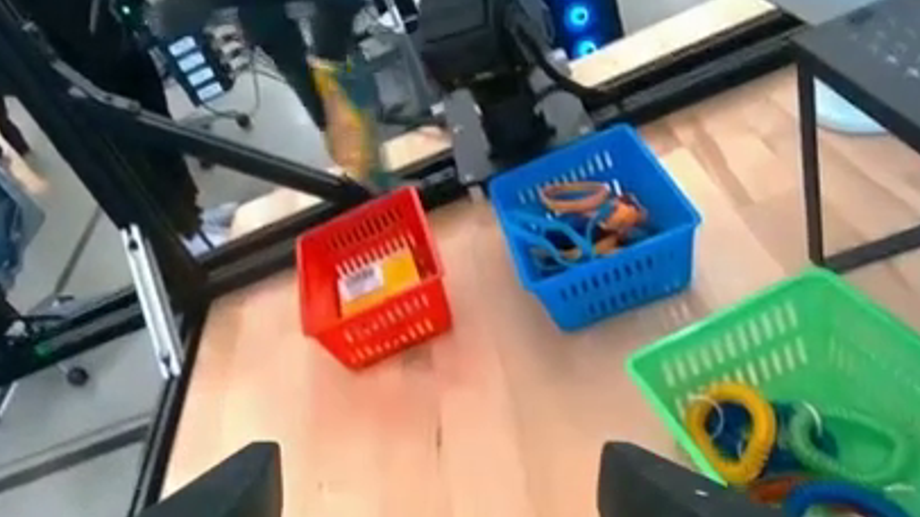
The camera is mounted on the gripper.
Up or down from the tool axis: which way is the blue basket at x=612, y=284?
In the end effector's frame, pointing straight at the blue basket at x=612, y=284 requires the gripper to move down.

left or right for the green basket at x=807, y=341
right

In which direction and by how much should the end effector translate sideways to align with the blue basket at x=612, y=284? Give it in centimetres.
Around 13.7 cm to the right.

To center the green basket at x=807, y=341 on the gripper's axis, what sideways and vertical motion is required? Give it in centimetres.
Move 21.9 cm to the right and 7.9 cm down.

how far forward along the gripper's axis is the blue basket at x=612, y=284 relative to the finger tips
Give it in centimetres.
Around 36.1 cm to go.

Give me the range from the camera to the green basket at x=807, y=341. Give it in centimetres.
Roughly 39.5 cm from the viewpoint.

